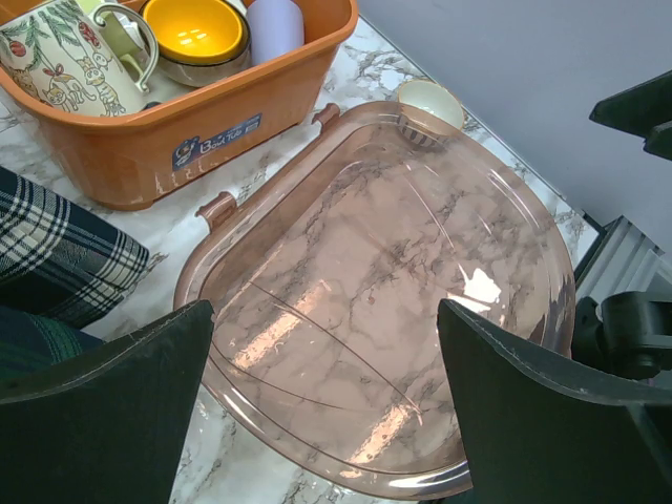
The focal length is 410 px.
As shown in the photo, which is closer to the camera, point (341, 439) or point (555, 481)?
point (555, 481)

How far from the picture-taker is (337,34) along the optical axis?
45.3 centimetres

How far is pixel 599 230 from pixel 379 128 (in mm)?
439

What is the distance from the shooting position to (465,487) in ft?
1.07

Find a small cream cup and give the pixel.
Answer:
(431, 106)

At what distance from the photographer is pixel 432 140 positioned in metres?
0.59

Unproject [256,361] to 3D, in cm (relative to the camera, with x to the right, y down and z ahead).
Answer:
(-8.8, 11.1, 43.8)

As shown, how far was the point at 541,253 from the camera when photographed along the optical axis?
1.774 ft

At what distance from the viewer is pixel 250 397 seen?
0.42 meters

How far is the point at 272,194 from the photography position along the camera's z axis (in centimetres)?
41.6

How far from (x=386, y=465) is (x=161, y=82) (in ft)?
1.69

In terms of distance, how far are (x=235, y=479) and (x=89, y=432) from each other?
357 mm

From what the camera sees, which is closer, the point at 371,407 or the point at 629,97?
the point at 629,97

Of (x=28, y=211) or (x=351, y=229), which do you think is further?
(x=351, y=229)

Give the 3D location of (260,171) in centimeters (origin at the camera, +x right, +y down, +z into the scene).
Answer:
(-10.4, -11.5, 55.0)

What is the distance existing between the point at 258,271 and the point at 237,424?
0.554 feet

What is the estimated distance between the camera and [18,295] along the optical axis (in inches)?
10.55

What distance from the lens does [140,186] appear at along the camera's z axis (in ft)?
1.40
